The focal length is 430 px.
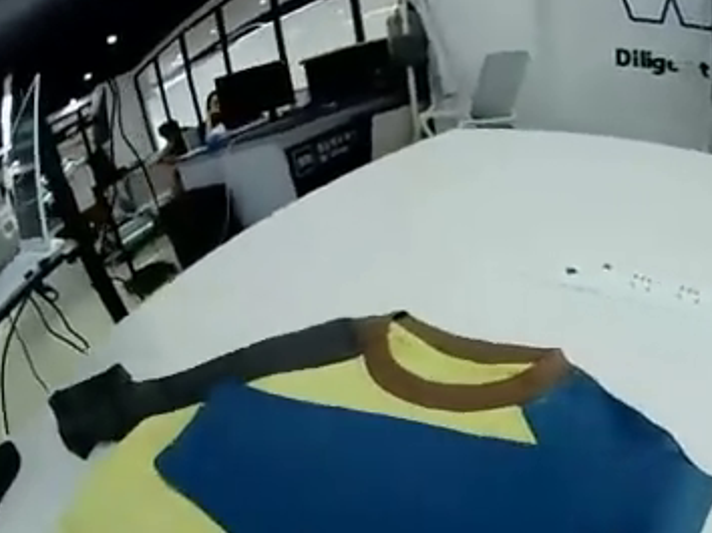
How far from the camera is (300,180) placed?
2.091m

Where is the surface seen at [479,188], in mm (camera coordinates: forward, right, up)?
(549, 160, 110)

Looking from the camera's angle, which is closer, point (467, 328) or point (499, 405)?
point (499, 405)

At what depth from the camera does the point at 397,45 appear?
7.339ft

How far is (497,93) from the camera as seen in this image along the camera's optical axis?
6.093ft

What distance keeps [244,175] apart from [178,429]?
2.072 metres

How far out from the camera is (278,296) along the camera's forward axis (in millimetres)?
408

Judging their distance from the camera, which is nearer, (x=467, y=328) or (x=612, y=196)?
(x=467, y=328)

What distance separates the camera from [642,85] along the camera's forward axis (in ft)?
5.885

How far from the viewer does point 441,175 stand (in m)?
0.634

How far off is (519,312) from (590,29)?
2365 mm

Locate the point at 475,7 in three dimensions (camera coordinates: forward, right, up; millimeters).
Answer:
(1977, 534, 1477)

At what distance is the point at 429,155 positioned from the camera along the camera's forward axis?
77.6 centimetres

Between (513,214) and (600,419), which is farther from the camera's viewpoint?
(513,214)

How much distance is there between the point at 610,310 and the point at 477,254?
0.142 metres

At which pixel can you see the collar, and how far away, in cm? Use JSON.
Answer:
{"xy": [461, 371], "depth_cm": 24.4}

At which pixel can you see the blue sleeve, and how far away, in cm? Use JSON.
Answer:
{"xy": [433, 529], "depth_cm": 15.6}

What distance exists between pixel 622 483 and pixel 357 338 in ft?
0.658

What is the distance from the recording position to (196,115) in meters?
5.064
